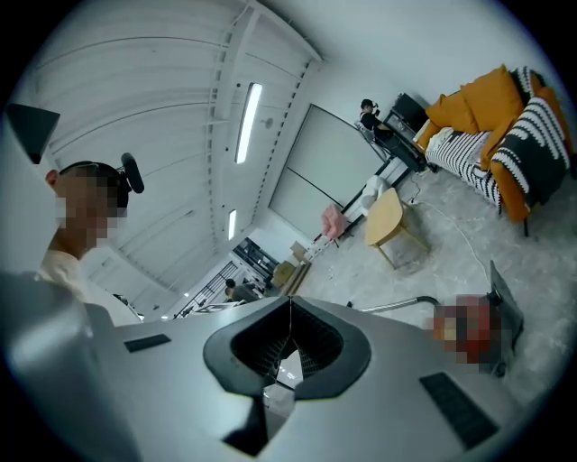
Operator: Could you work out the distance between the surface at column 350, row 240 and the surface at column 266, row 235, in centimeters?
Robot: 367.6 cm.
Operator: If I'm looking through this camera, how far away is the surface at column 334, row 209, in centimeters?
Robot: 338.5 cm.
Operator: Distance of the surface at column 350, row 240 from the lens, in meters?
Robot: 3.064 m.
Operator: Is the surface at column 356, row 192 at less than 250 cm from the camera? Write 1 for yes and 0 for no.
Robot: 0
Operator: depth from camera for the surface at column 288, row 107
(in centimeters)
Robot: 241.2 cm.
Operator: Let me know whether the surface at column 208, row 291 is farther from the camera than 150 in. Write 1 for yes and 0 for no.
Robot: 1
